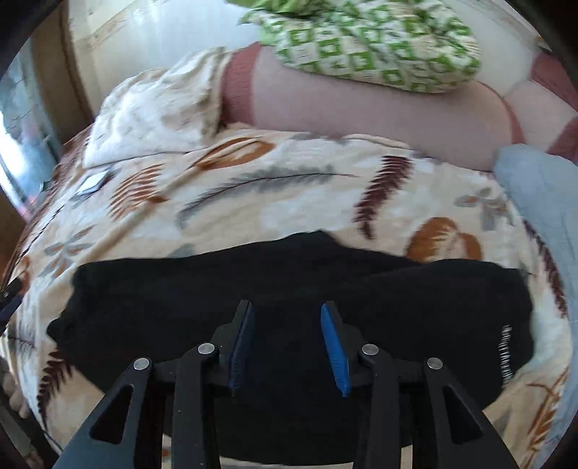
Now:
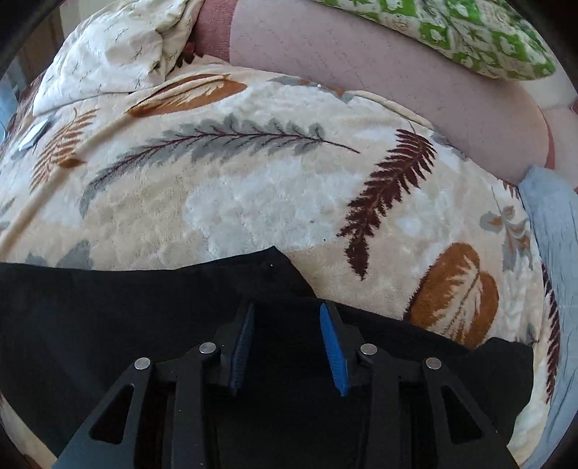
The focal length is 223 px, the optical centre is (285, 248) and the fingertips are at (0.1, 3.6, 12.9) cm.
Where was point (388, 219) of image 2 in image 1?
[382, 210]
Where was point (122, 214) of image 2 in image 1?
[219, 226]
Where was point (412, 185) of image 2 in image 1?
[395, 189]
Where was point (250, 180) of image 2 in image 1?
[297, 200]
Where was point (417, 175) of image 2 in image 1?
[399, 183]
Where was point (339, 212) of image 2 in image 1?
[352, 210]
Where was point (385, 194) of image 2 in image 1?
[378, 197]
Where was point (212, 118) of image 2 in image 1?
[261, 169]
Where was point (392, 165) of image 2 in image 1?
[381, 180]
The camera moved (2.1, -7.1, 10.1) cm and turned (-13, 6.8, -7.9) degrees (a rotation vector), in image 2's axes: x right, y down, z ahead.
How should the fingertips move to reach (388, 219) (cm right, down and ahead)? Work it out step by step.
Match in image 1: (382, 210)
Lens distortion: small
Corrected for the turn = (382, 210) rotated by (13, -6.8, 7.9) degrees = (364, 171)
Disparity in y = 171 − 219 = -48 px
Pixels from centre = 171 − 248 = -77 px
Depth = (focal length × move down − pixels from centre × move ahead) ÷ disparity = (223 × (-7.1) − (-77) × 10.1) ÷ (-48) = (-1583.3 − (-777.7)) ÷ (-48) = -805.6 ÷ (-48) = 16.8 cm
Right of the camera ≈ 8.5 cm
Down from the camera ≈ -2.3 cm
From the fingertips = (right, down, depth) − fingertips = (8.5, -2.3, 16.8) − (0.1, 3.6, 12.9) = (8.4, -5.9, 3.9) cm
Would the fingertips close on that exact spot? no
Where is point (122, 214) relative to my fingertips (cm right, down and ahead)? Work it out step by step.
Match in image 1: (219, 226)
Lens distortion: too large to triangulate
Depth by eye ≈ 13.6 cm
Right of the camera ≈ -12.6 cm
Down from the camera ≈ -2.6 cm
From the fingertips = (right, down, depth) − fingertips = (-12.6, -2.6, 13.6) − (0.1, 3.6, 12.9) = (-12.7, -6.2, 0.7) cm
Would the fingertips close on that exact spot? no
